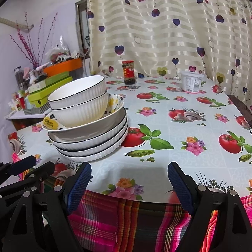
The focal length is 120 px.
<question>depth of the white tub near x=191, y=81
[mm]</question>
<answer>434</answer>
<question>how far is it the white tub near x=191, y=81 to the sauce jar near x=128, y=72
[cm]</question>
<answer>32.7</answer>
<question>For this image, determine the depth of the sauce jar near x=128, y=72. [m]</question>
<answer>0.598</answer>
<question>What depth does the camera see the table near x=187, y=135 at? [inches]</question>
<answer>9.7</answer>
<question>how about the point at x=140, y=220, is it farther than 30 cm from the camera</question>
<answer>No</answer>
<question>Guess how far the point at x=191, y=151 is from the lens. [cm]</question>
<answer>20.9</answer>
